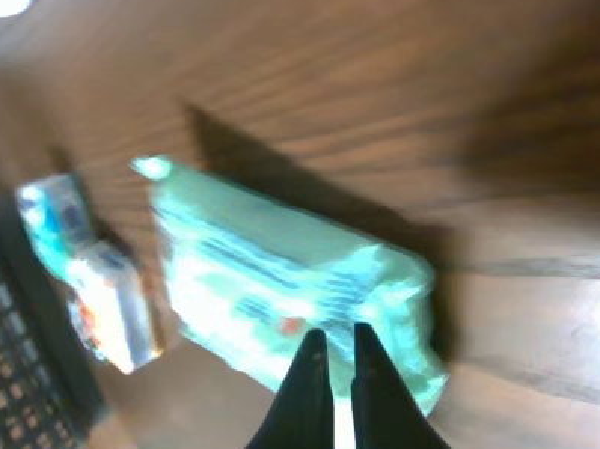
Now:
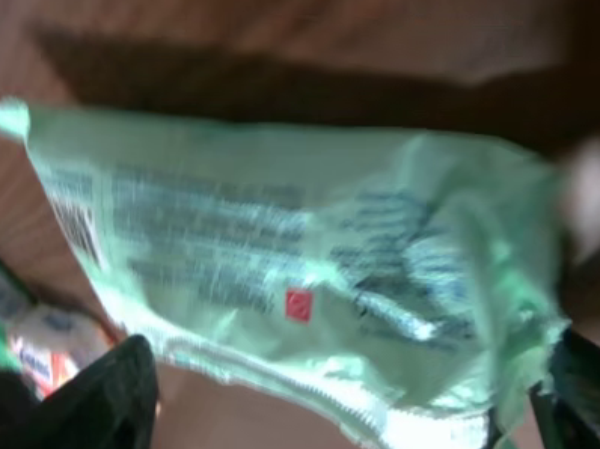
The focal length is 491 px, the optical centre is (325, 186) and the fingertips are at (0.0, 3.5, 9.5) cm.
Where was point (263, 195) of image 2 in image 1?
[282, 256]
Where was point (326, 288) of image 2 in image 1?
[305, 321]
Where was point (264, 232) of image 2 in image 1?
[278, 280]
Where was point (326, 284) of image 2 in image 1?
[306, 318]
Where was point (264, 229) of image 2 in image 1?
[278, 278]
